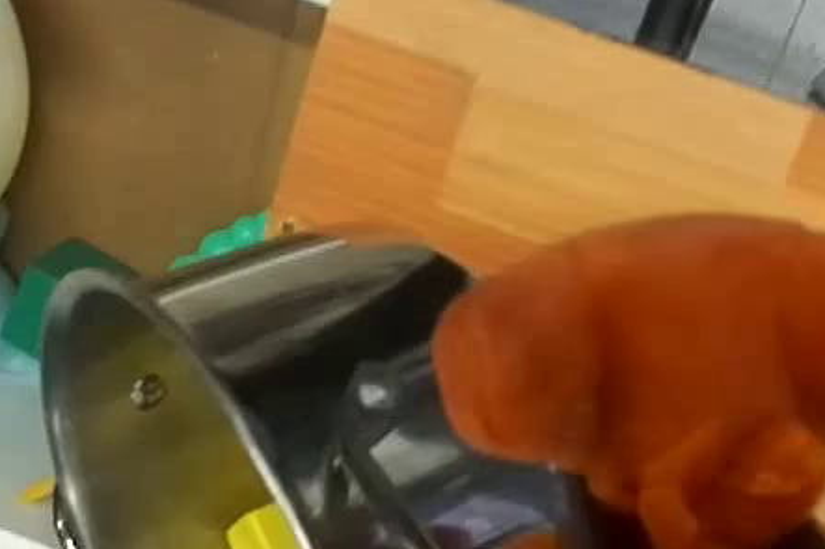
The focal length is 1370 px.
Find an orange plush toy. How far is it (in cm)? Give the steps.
Position in the image: (699, 343)
Opposite edges: (432, 343), (817, 508)
Apparent size = √((817 - 432)² + (508 - 343)²) = 419 px
Real size ≈ 4.5 cm
Distance from the camera = focal length × real size / apparent size = 1370 × 4.5 / 419 = 14.7 cm
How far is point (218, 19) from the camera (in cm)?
40.2
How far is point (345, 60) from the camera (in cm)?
31.1
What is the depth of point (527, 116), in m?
0.306
